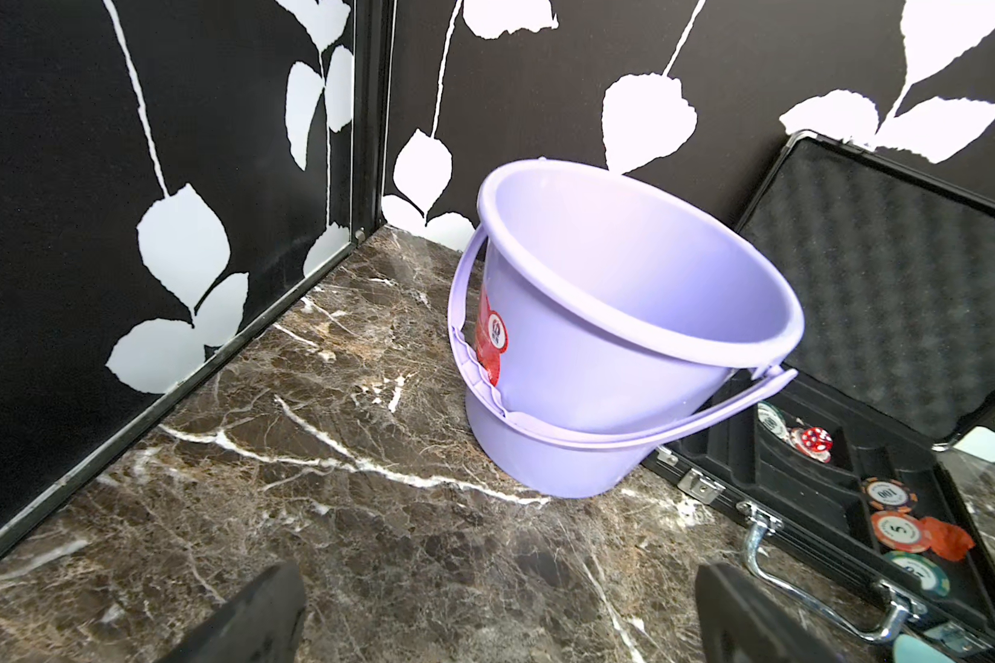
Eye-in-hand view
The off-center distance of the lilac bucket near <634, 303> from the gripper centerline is 5 inches right.
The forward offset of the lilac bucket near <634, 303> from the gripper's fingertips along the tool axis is 11 inches.
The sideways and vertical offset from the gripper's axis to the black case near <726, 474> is 7 inches right and 6 inches down.
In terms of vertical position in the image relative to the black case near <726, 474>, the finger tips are further down.
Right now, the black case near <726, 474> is 12 inches from the gripper tips.
